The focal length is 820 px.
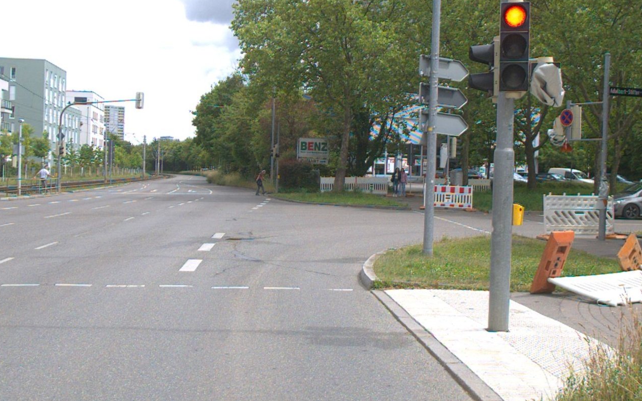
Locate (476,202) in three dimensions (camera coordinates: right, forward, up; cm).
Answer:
(737, 3925, -11)

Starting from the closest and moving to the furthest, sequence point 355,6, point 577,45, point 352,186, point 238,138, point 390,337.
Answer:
point 390,337
point 577,45
point 355,6
point 352,186
point 238,138

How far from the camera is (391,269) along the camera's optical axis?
11947 millimetres

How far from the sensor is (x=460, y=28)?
43.5 meters

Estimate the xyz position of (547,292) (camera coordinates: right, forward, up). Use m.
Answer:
(2.99, 11.03, -1.15)

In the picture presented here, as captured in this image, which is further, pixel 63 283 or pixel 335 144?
pixel 335 144

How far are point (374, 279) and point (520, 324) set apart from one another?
10.1 feet

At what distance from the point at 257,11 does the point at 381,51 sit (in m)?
7.84

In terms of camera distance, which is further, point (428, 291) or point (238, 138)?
point (238, 138)

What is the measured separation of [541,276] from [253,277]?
13.3ft

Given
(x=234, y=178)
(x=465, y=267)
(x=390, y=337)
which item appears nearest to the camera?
(x=390, y=337)

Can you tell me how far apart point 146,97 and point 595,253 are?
40618mm

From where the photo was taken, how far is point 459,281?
1129cm

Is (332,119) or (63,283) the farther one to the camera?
(332,119)

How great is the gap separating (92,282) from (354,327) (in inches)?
170

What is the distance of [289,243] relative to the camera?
57.5ft

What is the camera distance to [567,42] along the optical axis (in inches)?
1425

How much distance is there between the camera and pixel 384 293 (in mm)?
10517

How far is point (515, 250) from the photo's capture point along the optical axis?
1568 cm

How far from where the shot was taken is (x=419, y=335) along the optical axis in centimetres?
801

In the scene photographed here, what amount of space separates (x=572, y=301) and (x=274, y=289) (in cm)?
378

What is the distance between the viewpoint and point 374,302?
9951 mm

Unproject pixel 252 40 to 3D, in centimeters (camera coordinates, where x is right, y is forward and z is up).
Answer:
(-342, 4060, 765)
